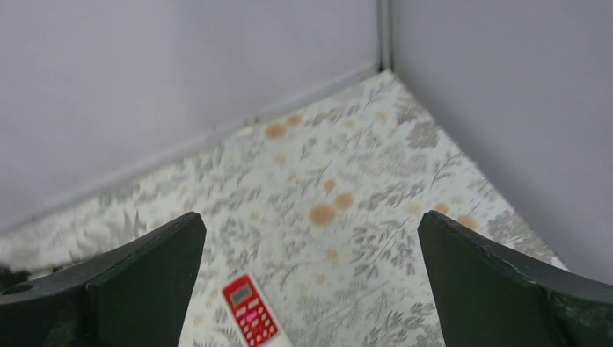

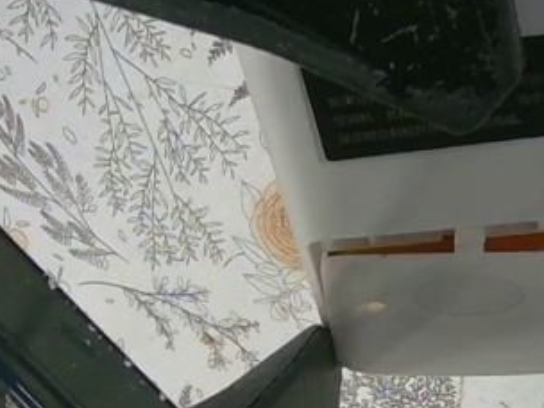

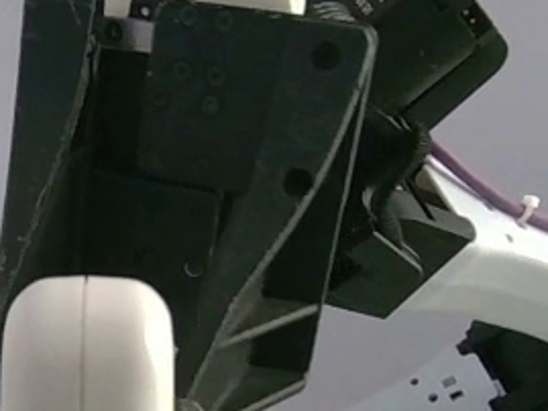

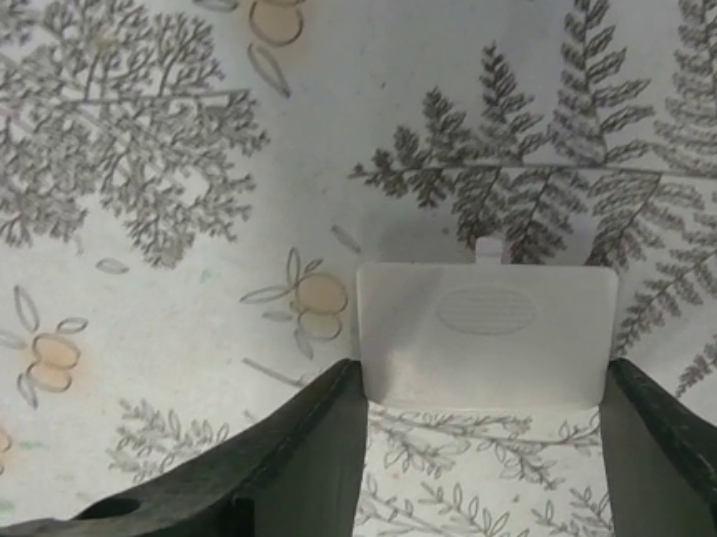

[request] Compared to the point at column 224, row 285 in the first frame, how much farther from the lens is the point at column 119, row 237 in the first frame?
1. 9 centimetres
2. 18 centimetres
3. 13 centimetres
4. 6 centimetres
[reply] 1
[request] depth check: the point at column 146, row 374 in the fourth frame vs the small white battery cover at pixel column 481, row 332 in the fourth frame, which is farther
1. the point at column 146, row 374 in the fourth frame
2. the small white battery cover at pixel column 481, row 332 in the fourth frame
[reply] 1
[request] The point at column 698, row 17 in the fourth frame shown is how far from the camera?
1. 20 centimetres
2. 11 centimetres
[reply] 2
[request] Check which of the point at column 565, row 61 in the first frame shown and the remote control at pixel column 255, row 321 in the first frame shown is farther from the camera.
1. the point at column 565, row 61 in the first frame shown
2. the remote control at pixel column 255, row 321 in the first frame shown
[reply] 2
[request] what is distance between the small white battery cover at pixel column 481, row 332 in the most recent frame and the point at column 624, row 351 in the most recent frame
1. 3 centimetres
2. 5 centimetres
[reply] 1
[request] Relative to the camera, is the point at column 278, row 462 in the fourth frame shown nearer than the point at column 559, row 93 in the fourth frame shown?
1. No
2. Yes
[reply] 2
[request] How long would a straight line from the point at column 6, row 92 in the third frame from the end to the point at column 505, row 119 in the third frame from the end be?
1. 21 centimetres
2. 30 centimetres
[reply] 2
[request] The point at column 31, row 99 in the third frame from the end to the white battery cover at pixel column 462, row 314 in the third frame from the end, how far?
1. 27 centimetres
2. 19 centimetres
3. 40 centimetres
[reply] 1
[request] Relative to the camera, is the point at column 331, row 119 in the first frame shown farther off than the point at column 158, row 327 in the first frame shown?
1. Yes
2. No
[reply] 1
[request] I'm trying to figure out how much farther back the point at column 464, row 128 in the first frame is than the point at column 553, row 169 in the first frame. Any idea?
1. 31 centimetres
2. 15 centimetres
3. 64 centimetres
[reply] 2
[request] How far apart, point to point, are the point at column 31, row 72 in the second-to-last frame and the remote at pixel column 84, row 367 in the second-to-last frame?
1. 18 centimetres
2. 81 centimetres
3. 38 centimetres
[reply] 1
